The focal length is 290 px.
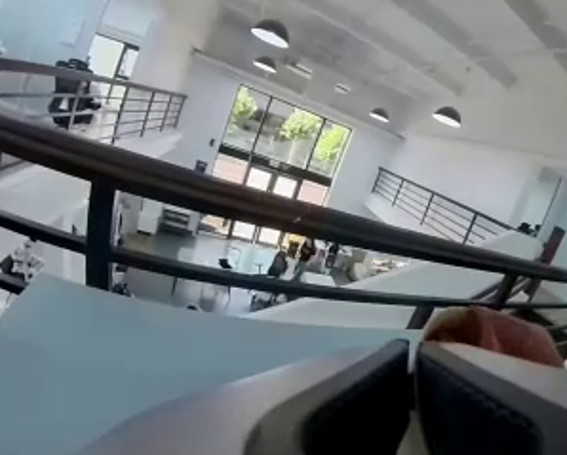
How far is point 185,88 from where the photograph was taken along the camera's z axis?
6.863 m

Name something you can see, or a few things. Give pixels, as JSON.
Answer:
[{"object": "cloth", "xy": [495, 334]}]

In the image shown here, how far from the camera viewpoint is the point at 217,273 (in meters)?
0.762

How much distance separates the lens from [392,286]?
258.7 centimetres

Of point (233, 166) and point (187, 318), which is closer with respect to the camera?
point (187, 318)

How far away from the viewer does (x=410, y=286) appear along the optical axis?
8.447 feet

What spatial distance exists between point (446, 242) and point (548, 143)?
436.2 cm

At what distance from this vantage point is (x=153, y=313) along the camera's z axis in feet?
2.020

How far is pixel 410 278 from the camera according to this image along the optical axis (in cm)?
258.9

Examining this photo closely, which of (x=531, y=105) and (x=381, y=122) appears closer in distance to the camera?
(x=531, y=105)

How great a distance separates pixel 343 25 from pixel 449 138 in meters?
3.195

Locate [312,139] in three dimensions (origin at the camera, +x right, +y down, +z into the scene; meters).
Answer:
(0.674, -2.248, 7.290)

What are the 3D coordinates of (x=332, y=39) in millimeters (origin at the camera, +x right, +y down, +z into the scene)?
(764, -4009, 5419)

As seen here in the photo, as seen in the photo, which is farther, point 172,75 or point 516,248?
point 172,75

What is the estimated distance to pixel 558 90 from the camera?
285.7 cm

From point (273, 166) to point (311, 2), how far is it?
4108 mm

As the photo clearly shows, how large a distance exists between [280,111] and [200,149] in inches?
87.68

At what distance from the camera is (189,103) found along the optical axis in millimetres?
7026
